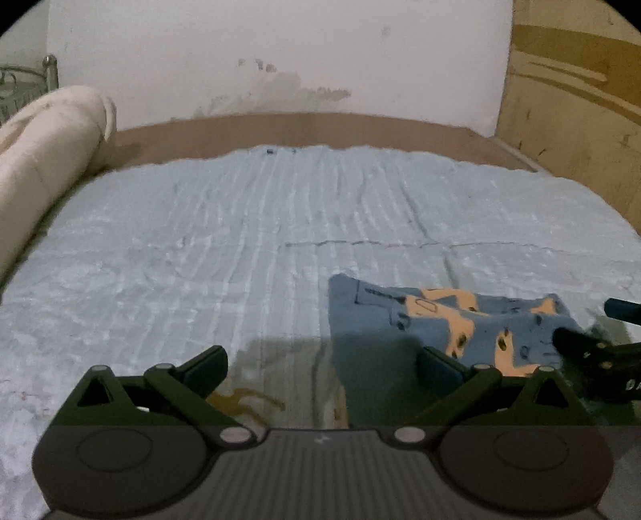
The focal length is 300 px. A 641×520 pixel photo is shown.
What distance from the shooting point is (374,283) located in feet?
0.809

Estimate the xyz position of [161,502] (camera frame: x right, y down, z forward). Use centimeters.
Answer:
(-2.8, 3.8, 3.4)

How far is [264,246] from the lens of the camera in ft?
0.921

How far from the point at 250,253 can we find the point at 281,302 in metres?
0.072

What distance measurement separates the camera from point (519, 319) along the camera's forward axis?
0.540ft

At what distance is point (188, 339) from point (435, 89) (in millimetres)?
1343

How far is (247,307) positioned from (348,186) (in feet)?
0.784

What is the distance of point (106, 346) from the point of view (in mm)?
177

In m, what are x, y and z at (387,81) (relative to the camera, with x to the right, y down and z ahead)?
(0.258, -0.825, 1.029)

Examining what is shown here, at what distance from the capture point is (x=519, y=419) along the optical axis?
57 millimetres

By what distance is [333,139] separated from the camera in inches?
29.99

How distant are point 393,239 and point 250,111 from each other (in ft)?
3.631

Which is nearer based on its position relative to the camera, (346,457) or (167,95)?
(346,457)

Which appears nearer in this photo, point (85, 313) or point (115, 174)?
point (85, 313)

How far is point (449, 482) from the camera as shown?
0.136 ft

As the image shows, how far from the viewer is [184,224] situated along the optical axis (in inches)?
12.18

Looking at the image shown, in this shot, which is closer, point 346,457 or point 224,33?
point 346,457

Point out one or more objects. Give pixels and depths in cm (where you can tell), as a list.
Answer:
- pale blue bed cover (241, 240): 28.7 cm
- wooden panel (572, 99)
- blue pants (441, 319): 16.2 cm
- rolled cream blanket (43, 153)
